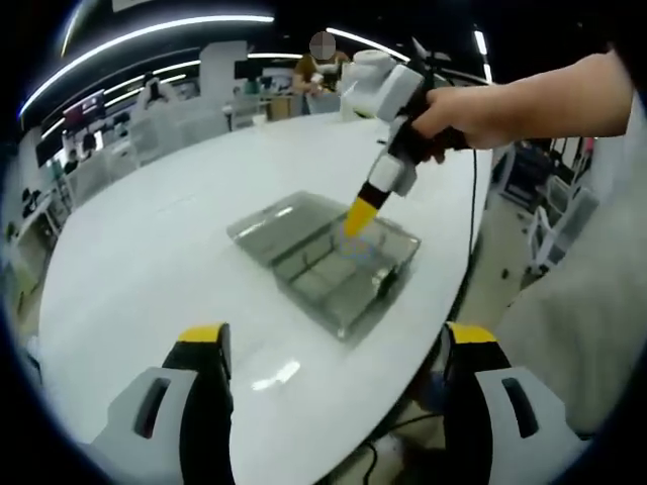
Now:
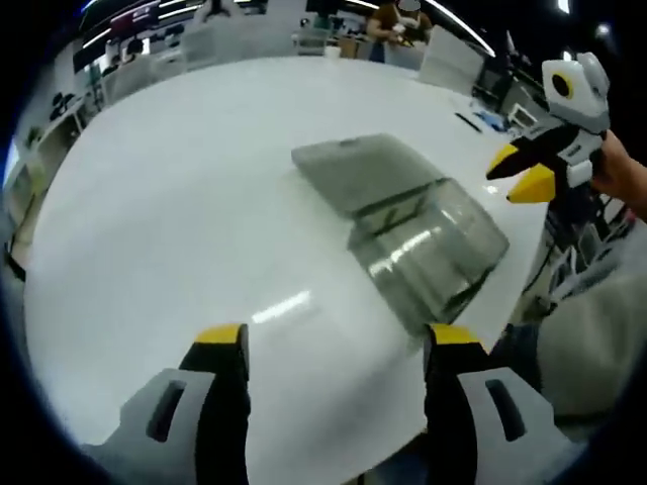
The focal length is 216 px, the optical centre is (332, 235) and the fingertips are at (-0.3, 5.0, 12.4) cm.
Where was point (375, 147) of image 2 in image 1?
[291, 205]
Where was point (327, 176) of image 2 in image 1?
[254, 241]
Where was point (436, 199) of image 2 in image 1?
[344, 232]
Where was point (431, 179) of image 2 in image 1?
[330, 219]
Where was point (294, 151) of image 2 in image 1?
[228, 228]
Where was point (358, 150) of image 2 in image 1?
[278, 212]
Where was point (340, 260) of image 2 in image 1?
[274, 303]
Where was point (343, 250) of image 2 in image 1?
[276, 294]
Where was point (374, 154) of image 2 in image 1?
[291, 211]
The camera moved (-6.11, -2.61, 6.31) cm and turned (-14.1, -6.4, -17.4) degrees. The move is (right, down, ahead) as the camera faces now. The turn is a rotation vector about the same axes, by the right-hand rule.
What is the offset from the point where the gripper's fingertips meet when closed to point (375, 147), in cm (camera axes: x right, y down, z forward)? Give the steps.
Same point in image 1: (291, 205)
Lens distortion: too large to triangulate
Depth by eye ~ 29.2 cm
Right of the camera ~ 6.3 cm
Down from the camera ~ -12.9 cm
Offset = (right, down, depth) - fingertips = (6.3, -12.9, 29.2) - (-0.3, 5.0, 12.4) = (6.6, -17.9, 16.8) cm
Between the fingers? no
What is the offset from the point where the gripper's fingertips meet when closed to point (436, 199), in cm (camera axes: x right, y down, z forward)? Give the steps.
Same point in image 1: (344, 232)
Lens distortion: too large to triangulate
Depth by eye ~ 25.5 cm
Right of the camera ~ 13.5 cm
Down from the camera ~ -4.6 cm
Offset = (right, down, depth) - fingertips = (13.5, -4.6, 25.5) - (-0.3, 5.0, 12.4) = (13.8, -9.6, 13.1) cm
Between the fingers? no
